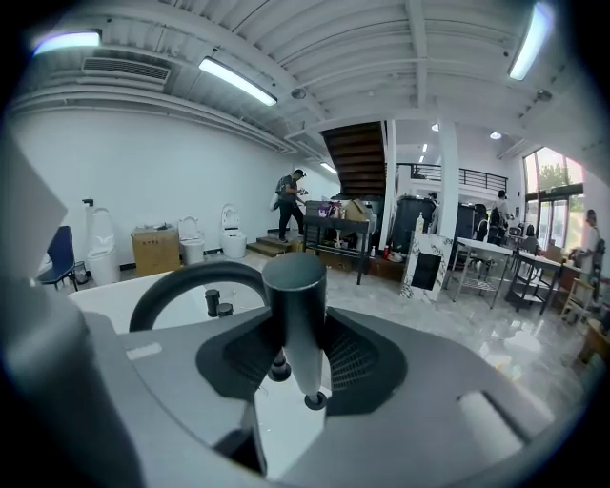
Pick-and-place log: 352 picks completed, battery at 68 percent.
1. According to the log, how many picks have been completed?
The log says 352 picks have been completed.
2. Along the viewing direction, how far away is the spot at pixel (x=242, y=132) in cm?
approx. 251 cm
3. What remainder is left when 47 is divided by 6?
Dividing 47 by 6 leaves a remainder of 5.
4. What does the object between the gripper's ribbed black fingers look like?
A dark cylinder with a paler, tapered end
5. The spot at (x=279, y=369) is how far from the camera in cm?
approx. 25 cm
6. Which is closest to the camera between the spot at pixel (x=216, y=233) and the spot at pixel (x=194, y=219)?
the spot at pixel (x=194, y=219)
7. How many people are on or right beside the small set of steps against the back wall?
One
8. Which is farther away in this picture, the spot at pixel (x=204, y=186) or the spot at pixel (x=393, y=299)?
the spot at pixel (x=204, y=186)
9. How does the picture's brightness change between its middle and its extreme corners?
The middle is brightly lit, while the extreme corners fade to black.
